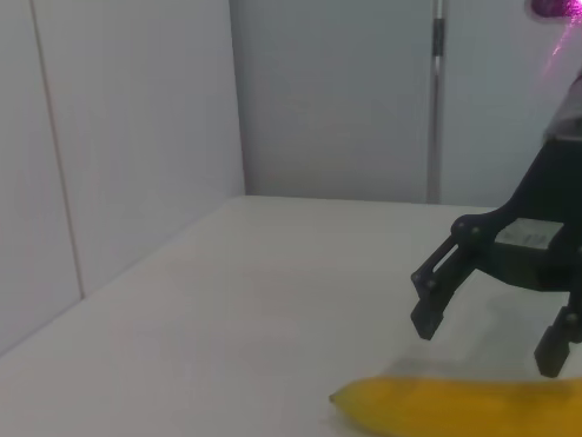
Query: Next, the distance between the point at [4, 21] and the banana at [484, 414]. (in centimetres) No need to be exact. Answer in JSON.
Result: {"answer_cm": 41}
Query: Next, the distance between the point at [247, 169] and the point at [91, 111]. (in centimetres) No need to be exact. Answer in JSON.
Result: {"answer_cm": 34}
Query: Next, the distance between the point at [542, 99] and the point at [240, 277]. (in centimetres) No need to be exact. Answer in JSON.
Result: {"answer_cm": 38}
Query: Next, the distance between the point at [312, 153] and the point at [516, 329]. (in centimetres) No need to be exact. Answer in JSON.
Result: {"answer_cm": 42}
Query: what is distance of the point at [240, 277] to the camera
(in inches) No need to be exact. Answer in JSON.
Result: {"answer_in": 26}
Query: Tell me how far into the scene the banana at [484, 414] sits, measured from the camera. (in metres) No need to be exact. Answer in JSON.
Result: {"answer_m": 0.40}
